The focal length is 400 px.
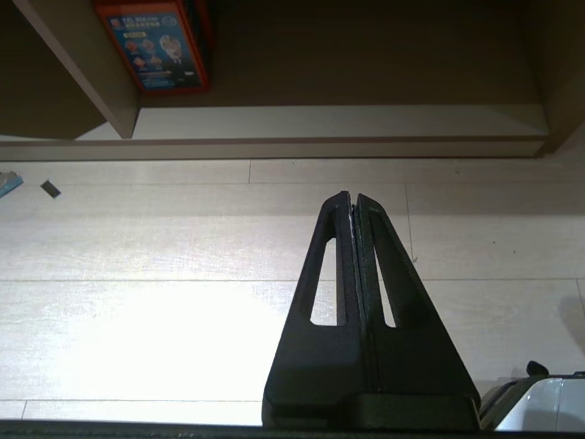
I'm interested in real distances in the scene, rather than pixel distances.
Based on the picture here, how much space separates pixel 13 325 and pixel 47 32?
1.594 feet

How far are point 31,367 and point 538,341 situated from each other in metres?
0.838

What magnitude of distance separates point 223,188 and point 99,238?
0.810 ft

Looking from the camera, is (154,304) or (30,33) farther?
(30,33)

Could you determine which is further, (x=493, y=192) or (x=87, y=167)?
(x=87, y=167)

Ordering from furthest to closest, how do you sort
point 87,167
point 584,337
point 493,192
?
point 87,167 → point 493,192 → point 584,337

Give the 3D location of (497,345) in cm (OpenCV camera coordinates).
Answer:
(33.8, 20.7, 62.9)

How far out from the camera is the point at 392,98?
748 mm

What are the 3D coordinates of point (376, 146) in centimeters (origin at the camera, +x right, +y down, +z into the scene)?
(16.0, -14.0, 74.2)

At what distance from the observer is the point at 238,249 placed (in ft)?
2.393

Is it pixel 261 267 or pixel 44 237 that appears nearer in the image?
pixel 261 267

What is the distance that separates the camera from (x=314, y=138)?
0.732 m

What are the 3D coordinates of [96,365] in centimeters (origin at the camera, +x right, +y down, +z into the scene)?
(-32.0, 23.9, 66.6)

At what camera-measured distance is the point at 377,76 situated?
76.9 cm

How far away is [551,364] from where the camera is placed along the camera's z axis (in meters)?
0.606

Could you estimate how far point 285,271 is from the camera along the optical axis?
70.6cm

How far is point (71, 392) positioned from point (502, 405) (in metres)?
0.633

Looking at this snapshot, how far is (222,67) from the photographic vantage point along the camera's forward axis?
2.641 feet

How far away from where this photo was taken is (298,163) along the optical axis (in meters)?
0.793

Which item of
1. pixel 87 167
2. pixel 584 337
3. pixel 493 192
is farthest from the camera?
pixel 87 167

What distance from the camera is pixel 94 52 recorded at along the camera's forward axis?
63.6 centimetres

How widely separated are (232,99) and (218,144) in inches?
3.70

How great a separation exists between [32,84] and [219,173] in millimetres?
412
